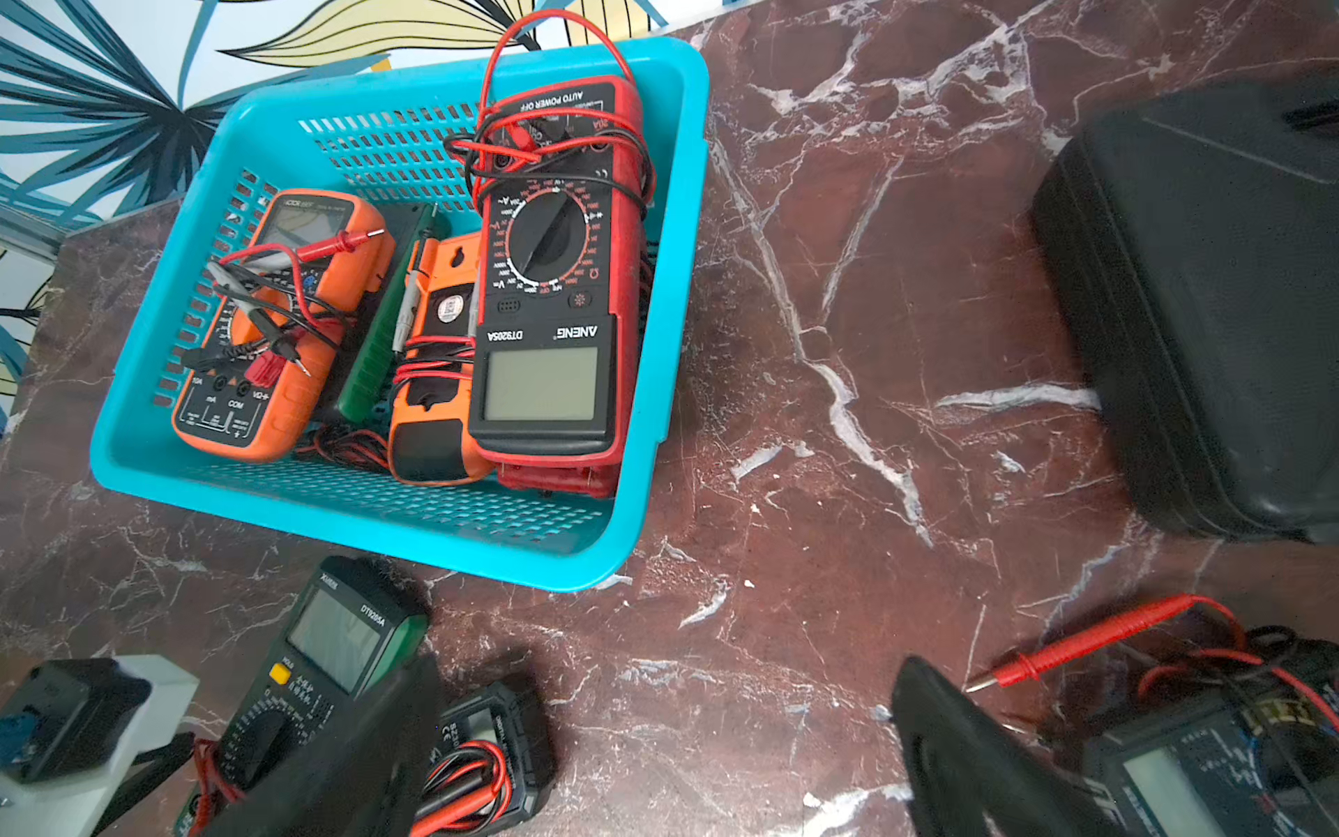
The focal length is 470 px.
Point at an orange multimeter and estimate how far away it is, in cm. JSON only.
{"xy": [434, 448], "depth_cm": 29.1}
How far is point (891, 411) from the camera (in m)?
0.275
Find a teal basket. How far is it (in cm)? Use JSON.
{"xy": [346, 134], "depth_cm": 33.6}
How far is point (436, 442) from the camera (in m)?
0.291
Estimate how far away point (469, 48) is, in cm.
42.5
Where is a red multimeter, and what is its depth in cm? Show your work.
Pixel: (565, 176)
Edge pixels: (545, 87), (572, 466)
Size in the image = √((572 - 545)² + (466 - 87)²) = 380 px
Real size ≈ 18.6 cm
Distance = focal length × real size / size in the image = 470 × 18.6 / 380 = 23.0 cm
